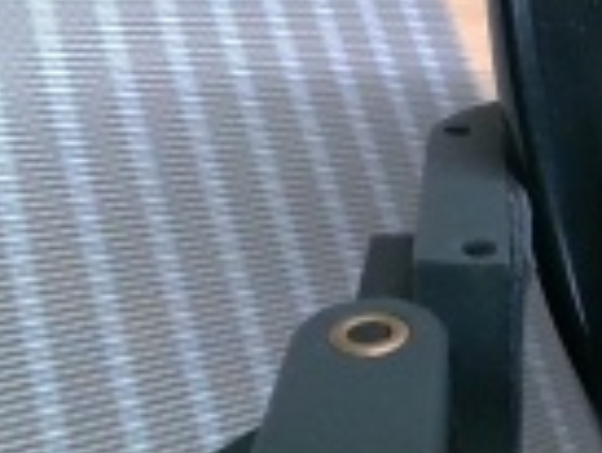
Operator: how far away is the point at <32, 376> from the camera in this shot
In centimetres, please. Number only.
Robot: 17.7
Operator: How far would I have to move to get from the point at <309, 261> to the point at <24, 323> in a straight line? In centimetres, please. Number only.
Robot: 5.5
Operator: Depth estimate for the point at <305, 204>, please. In centimetres, please. Number only.
Robot: 21.0
Operator: Let me know the depth of the point at <24, 323>. In centimetres, please. Number only.
Robot: 18.0
Operator: Camera distance of the point at <37, 24>? In centimetres, please. Number only.
Robot: 20.2
Operator: I'd like the distance from the camera to the point at <380, 6>. In centimetres, please. Number only.
Robot: 23.9
Operator: What's the depth of the point at <309, 261> in this frame? In centimetres, please. Number only.
Robot: 20.5
